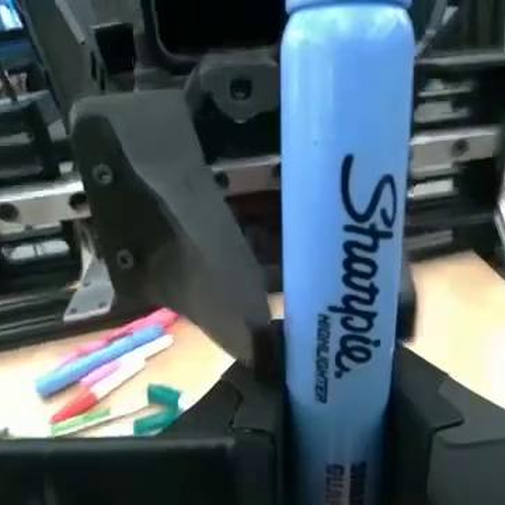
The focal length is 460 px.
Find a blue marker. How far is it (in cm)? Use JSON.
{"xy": [347, 48], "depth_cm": 5.7}
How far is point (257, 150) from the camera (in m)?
0.15
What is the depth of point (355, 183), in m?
0.06
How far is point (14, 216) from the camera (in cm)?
13.7
